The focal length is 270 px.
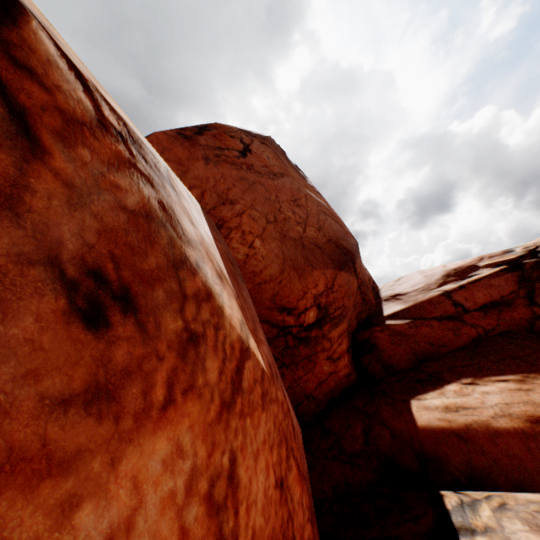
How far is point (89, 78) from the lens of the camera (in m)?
1.99

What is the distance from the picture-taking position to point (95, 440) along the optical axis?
1219 millimetres

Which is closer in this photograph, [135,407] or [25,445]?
[25,445]

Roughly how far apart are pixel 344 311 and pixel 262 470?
7759 millimetres

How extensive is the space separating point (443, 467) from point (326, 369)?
12.7ft

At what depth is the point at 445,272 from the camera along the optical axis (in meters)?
12.9

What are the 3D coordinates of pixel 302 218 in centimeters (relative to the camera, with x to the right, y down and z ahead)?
(122, -191, 1012)

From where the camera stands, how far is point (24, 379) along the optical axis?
1.02 metres

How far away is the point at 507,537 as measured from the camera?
13.5 feet

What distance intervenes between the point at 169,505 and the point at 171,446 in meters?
0.28

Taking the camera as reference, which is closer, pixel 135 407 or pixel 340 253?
pixel 135 407

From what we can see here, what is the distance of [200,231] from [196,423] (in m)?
2.14

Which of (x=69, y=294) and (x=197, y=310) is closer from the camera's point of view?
(x=69, y=294)

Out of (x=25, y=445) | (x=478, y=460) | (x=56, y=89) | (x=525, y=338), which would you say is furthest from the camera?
(x=525, y=338)

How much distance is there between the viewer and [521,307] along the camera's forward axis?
9.92 metres

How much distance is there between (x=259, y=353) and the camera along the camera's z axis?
343cm

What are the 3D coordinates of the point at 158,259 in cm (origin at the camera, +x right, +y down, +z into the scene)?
(-78, -7, 189)

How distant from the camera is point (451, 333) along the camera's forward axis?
9977mm

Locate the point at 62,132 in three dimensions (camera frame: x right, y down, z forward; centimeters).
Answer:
(-108, -72, 141)

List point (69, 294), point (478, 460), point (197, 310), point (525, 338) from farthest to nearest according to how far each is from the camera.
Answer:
point (525, 338) → point (478, 460) → point (197, 310) → point (69, 294)

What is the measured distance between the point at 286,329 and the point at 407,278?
890cm

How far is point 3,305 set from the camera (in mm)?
1015

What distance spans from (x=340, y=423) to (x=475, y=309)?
272 inches
